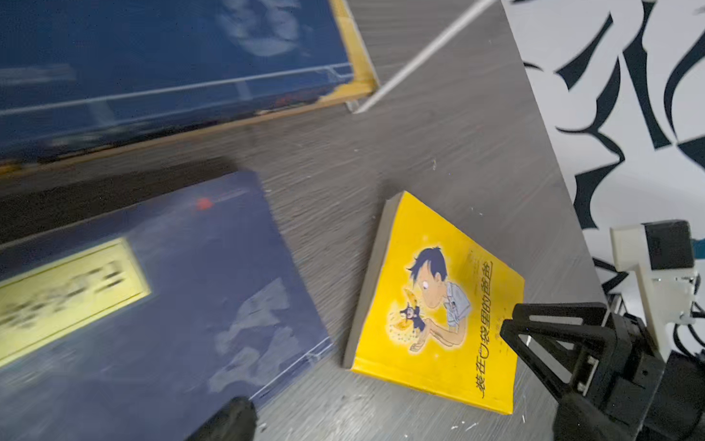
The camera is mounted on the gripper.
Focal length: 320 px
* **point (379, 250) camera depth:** 0.273 meters.
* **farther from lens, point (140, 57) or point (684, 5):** Point (684, 5).
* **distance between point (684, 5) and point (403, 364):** 0.602 meters.
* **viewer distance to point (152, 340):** 0.182 meters.
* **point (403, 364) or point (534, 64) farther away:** Point (534, 64).
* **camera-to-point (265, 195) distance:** 0.242 meters.
